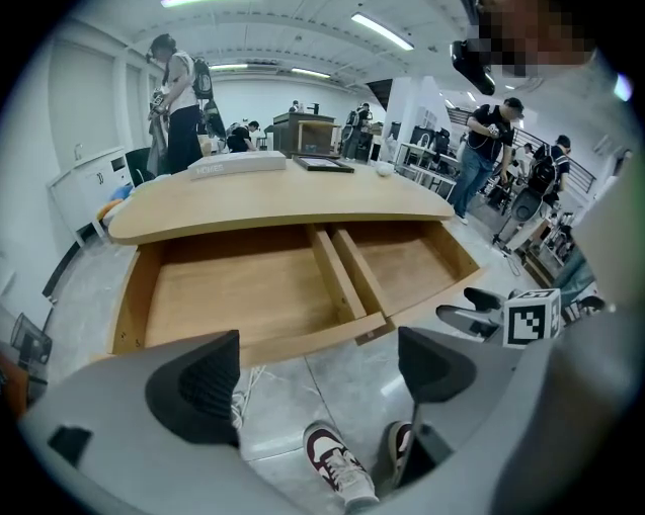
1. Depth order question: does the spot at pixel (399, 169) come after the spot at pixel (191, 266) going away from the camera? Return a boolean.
True
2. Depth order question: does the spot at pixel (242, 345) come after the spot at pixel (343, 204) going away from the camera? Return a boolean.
False
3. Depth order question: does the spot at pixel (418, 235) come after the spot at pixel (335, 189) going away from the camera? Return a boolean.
True
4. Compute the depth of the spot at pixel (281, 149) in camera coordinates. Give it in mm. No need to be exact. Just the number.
1481
